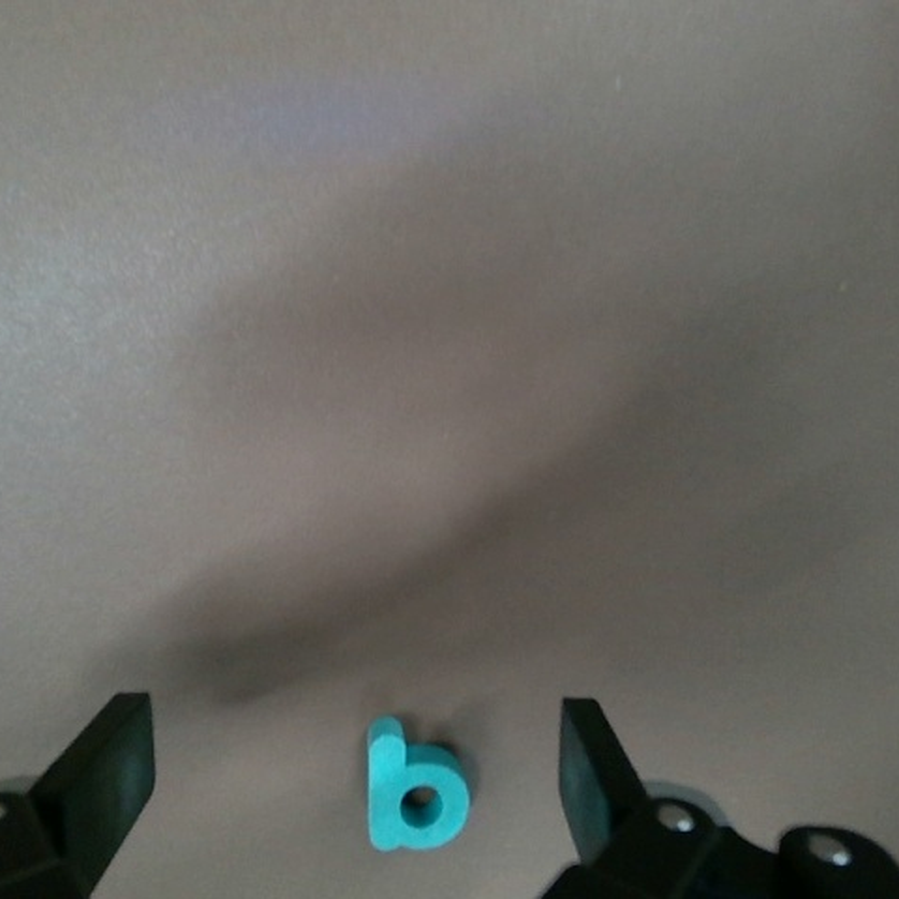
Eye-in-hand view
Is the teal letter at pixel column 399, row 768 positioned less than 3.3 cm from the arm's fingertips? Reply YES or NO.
YES
